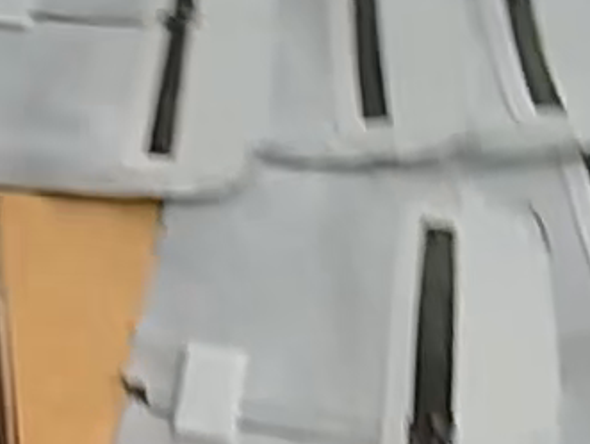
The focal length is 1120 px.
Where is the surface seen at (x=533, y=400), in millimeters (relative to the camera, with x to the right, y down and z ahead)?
(73, 55, 350)

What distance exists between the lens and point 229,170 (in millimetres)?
394

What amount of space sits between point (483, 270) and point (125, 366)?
124mm

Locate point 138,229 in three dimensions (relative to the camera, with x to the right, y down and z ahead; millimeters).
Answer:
(-54, 2, 381)

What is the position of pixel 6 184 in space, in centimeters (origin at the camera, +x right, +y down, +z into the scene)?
(-10.0, -1.3, 38.4)

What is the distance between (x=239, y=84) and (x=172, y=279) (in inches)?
3.50

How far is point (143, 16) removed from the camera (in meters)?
0.438

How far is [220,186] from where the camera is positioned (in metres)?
0.391

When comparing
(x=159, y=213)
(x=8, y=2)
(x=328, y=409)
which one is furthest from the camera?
(x=8, y=2)

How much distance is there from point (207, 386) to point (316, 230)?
0.243 ft

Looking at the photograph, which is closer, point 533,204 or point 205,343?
point 205,343

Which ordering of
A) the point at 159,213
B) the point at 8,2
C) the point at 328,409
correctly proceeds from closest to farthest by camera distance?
the point at 328,409
the point at 159,213
the point at 8,2

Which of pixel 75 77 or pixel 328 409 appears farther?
pixel 75 77

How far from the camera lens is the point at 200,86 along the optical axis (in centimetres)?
41.8

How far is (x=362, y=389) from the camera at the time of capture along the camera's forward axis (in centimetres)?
34.9

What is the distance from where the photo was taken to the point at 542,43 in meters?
0.448

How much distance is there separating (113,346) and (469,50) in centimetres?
18.6

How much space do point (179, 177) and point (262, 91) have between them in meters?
0.052

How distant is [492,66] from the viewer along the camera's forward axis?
441mm

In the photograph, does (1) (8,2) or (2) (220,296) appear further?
(1) (8,2)

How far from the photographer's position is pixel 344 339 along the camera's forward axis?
363 mm

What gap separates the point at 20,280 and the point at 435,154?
15.4 cm

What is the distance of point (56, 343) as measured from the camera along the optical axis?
35.6cm
